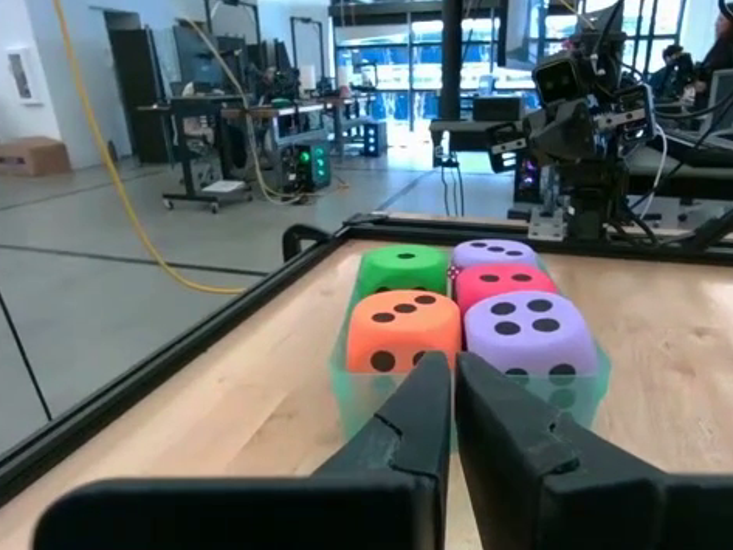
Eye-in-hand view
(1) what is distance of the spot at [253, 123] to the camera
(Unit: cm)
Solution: Depth: 492 cm.
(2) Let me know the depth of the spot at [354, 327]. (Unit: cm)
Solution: I'd say 35 cm.
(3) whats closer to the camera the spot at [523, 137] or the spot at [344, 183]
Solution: The nearer one is the spot at [523, 137].
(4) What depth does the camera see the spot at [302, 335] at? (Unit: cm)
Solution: I'd say 51 cm.
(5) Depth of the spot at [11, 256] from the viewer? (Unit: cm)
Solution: It's 358 cm away.
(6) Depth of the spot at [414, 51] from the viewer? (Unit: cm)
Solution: Maybe 516 cm.
